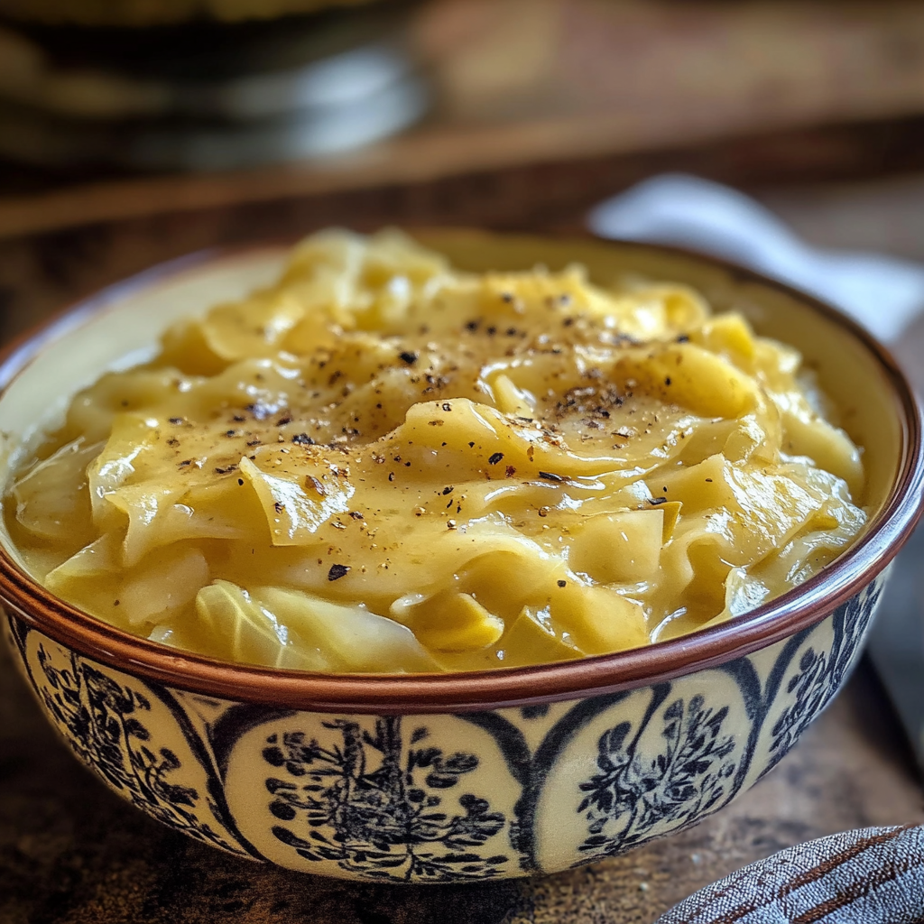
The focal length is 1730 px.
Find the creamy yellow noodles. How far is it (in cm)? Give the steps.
Pixel: (438, 470)
Edge pixels: (12, 490), (859, 457)
Size in the image = sqrt((859 - 12)^2 + (490 - 457)^2) = 848 px
Physical size ≈ 15.0 cm
Depth = focal length * physical size / size in the image = 1730 * 15.0 / 848 = 30.6 cm
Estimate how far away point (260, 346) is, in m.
0.357
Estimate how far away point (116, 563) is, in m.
0.297
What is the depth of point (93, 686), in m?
0.281
